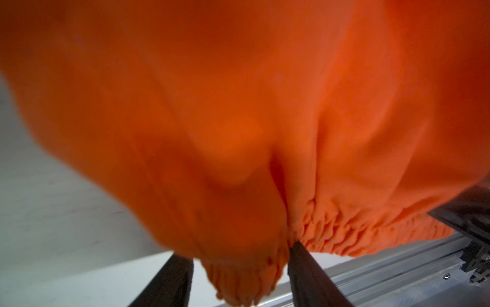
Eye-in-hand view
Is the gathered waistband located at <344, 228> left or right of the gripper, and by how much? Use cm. 6.2 centimeters to the right
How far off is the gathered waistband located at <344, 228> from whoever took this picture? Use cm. 10.5 centimeters
